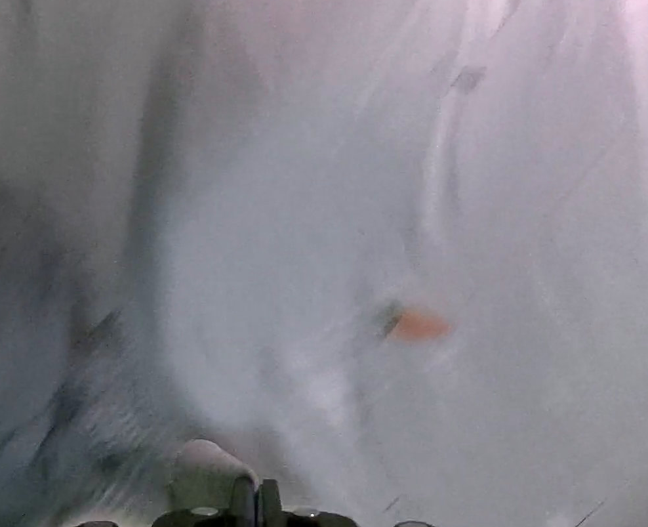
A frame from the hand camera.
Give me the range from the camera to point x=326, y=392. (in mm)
454
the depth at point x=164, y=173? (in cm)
45.3
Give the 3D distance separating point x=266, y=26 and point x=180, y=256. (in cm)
24.4
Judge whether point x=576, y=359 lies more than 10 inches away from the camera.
yes
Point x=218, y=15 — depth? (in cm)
41.2
